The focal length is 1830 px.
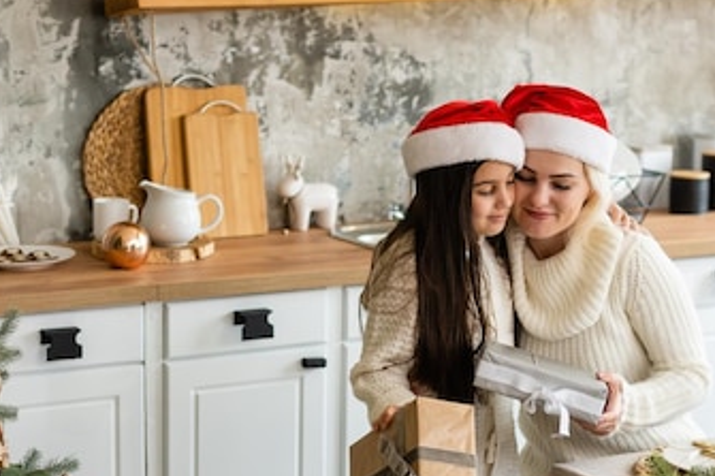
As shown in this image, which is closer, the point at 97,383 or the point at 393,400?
the point at 393,400

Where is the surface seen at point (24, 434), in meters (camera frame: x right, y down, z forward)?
(-0.69, 0.41, 3.81)

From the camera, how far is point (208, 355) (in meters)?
3.96

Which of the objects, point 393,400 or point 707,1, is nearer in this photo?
point 393,400

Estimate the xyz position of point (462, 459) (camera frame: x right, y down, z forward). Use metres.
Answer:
(0.15, 0.32, 2.67)

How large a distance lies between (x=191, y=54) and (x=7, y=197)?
0.56 m

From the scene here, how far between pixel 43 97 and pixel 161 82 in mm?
282

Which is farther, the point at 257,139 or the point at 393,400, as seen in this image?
the point at 257,139

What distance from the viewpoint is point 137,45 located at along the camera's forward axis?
14.3 ft

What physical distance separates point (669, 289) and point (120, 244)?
4.43 ft

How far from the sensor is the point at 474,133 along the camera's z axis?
3059mm

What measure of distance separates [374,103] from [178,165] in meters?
0.55

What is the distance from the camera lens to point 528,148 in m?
3.16

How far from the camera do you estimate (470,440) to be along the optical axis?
2683mm

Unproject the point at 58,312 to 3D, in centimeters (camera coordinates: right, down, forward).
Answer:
(-62, 16, 382)

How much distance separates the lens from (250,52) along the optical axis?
449cm

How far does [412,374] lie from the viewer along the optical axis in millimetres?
3080

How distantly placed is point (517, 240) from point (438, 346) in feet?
0.91

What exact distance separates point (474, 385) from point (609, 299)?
13.0 inches

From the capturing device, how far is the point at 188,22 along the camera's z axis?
14.5 feet

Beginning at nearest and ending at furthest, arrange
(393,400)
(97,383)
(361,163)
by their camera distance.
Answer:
(393,400), (97,383), (361,163)

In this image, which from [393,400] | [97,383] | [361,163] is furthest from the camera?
[361,163]

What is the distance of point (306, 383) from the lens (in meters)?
4.05
